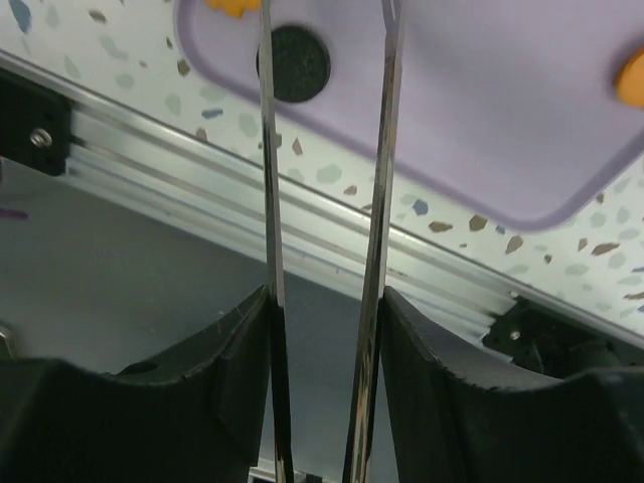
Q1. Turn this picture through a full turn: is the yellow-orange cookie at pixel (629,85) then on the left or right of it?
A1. right

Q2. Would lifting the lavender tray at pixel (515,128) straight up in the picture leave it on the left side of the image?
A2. no

